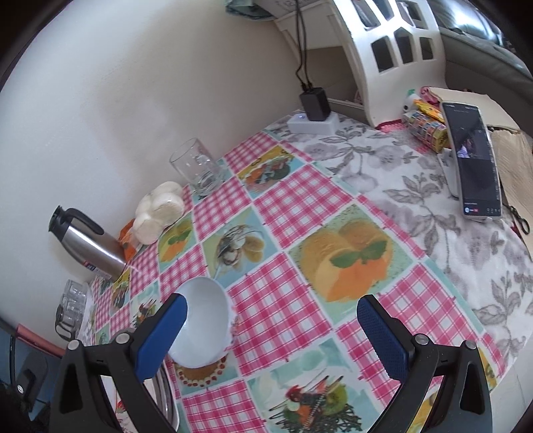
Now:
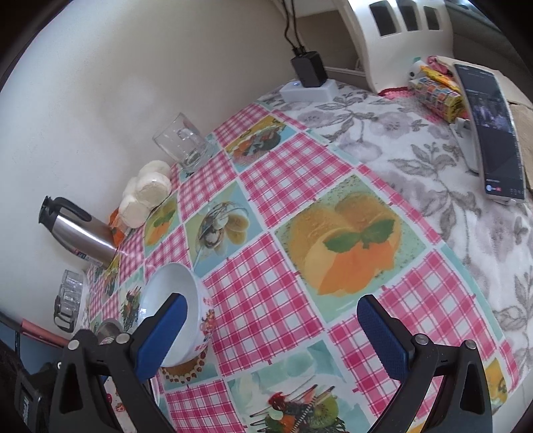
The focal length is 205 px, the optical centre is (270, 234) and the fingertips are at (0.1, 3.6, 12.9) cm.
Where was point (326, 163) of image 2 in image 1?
[331, 193]
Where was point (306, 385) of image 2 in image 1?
[319, 377]
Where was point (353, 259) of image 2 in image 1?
[354, 273]
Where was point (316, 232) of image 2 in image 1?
[324, 251]
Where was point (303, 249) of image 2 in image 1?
[313, 266]
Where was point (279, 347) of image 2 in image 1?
[295, 346]
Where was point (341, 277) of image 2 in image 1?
[345, 287]
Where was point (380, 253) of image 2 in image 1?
[375, 267]
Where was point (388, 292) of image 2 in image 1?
[383, 297]
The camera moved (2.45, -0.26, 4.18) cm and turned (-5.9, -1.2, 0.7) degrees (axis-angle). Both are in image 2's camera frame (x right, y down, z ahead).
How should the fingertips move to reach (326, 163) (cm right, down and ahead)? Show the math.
Same point in image 1: (331, 193)
Lens distortion: too large to triangulate
Depth ≈ 23.7 cm
Right of the camera ≈ 7.0 cm
Down from the camera ≈ -8.9 cm
Offset = (right, down, depth) − fingertips = (7.0, -8.9, 23.7) − (0.1, 3.6, 12.9) = (6.9, -12.5, 10.8) cm
Between the fingers? no
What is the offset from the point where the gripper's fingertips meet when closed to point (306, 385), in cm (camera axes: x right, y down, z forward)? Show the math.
Same point in image 1: (319, 377)
Lens distortion: large, but it has little effect on this depth
With the camera's turn undone = (319, 377) rotated by (5.9, 1.2, -0.7) degrees = (322, 348)
Parallax in y = 348 − 385 = -37 px
Pixels from centre = 348 − 234 = 114 px
Depth = (focal length × move down − pixels from centre × move ahead) / parallax = (205 × (-0.26) − 114 × 4.18) / (-37) = (-53.3 − 476.52) / (-37) = -529.82 / (-37) = 14.3 cm
Right of the camera ≈ 3.2 cm
Down from the camera ≈ 13.2 cm
Offset = (right, down, depth) − fingertips = (3.2, 13.2, 14.3) − (0.1, 3.6, 12.9) = (3.1, 9.6, 1.4) cm
Between the fingers? no
